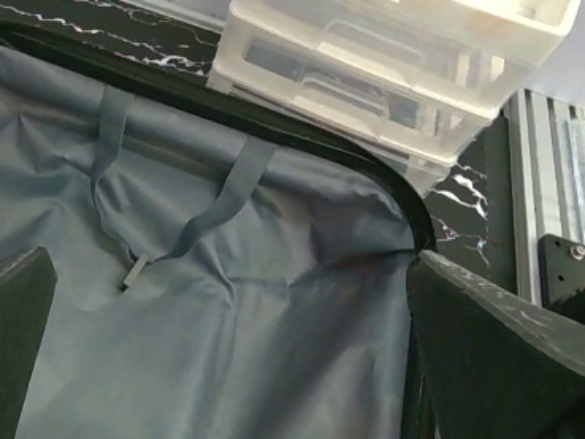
> Measure the straight-line distance from the spot at column 495, row 0 to the spot at column 471, row 281.
[A] 40.7 centimeters [B] 25.2 centimeters [C] 65.6 centimeters [D] 15.6 centimeters
[A]
> dist the spot at column 409, row 197 to the spot at column 569, row 222?
[A] 51.7 centimeters [B] 28.3 centimeters [C] 172.4 centimeters [D] 94.4 centimeters
[B]
> Tell me how far it is between the spot at column 512, row 274 and the spot at column 133, row 135.
[A] 74.1 centimeters [B] 38.6 centimeters
[B]
> Relative to the camera, is the spot at column 133, row 135 farther off than the spot at column 512, row 274?
[A] No [B] Yes
[A]
